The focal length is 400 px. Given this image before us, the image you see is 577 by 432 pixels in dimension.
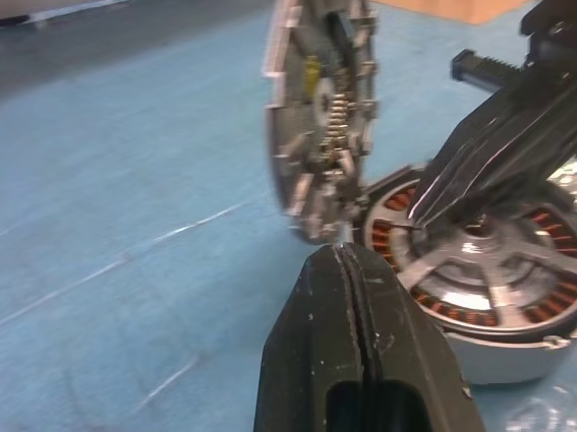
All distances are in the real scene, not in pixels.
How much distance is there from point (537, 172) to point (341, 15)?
0.083 m

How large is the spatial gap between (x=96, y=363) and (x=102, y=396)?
15 mm

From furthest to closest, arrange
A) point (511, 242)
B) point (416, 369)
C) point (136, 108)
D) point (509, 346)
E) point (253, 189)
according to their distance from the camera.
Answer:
1. point (136, 108)
2. point (253, 189)
3. point (511, 242)
4. point (509, 346)
5. point (416, 369)

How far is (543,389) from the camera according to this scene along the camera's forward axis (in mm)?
132

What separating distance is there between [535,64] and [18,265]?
0.232m

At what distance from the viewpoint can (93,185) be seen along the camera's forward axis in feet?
0.768

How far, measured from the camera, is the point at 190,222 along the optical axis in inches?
8.20

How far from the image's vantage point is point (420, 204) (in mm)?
140

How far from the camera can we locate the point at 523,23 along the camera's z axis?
14.4cm

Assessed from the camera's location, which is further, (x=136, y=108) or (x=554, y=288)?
(x=136, y=108)

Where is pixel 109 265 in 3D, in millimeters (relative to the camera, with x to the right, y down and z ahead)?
(-84, 23, 189)

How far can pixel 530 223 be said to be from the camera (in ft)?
0.456

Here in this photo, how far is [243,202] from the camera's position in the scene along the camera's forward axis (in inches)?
8.55

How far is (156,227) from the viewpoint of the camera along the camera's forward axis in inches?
8.15

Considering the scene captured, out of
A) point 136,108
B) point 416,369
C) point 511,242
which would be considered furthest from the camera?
point 136,108

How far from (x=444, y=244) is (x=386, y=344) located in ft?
0.270

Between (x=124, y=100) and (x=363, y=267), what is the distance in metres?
0.286

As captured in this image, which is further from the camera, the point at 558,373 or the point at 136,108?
the point at 136,108

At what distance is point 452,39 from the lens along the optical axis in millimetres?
371

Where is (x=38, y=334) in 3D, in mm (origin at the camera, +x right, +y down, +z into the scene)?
(-100, 48, 160)

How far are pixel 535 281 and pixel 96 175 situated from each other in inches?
9.06

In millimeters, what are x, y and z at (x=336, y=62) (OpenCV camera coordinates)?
(15, -47, 123)
